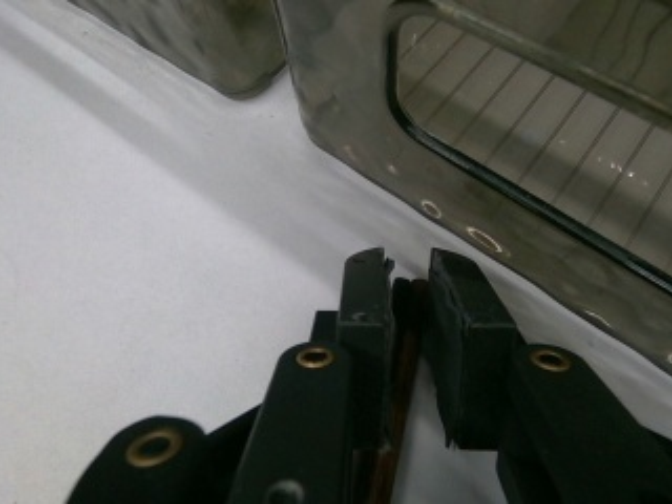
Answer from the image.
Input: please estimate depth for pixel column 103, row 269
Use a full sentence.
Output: The range from the camera to pixel column 103, row 269 is 12.5 cm.
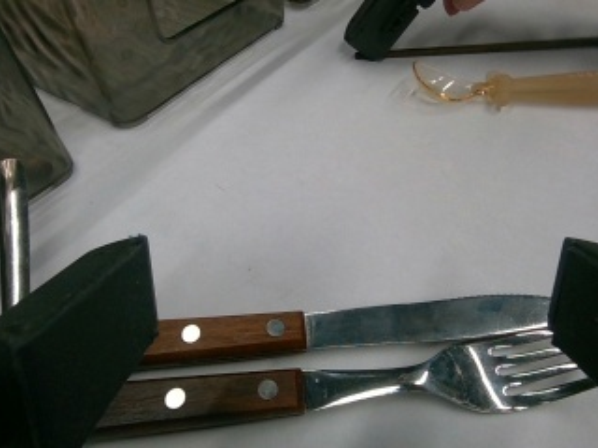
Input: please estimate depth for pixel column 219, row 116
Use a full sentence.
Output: The range from the camera to pixel column 219, row 116 is 22.0 cm.
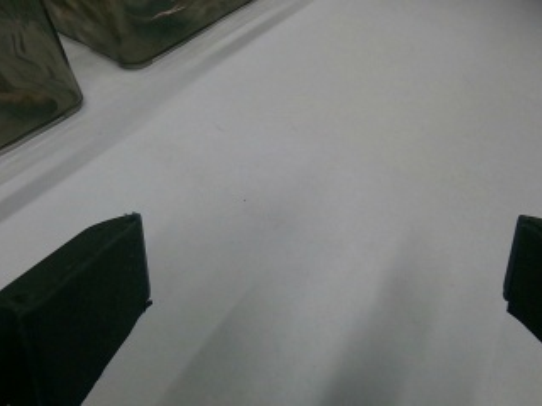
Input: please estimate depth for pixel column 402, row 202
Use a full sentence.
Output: The range from the camera to pixel column 402, row 202 is 16.3 cm.
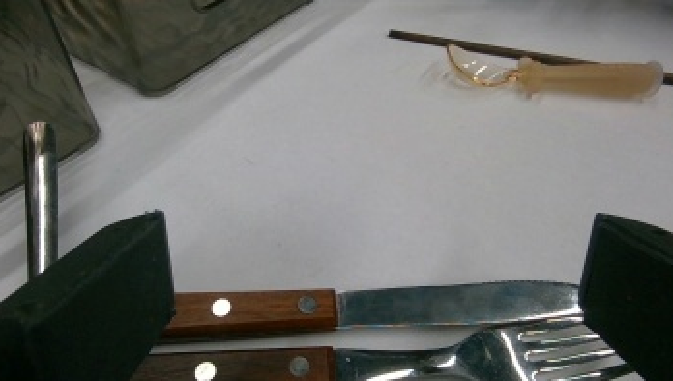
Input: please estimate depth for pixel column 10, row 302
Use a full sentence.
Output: The range from the camera to pixel column 10, row 302 is 5.4 cm.
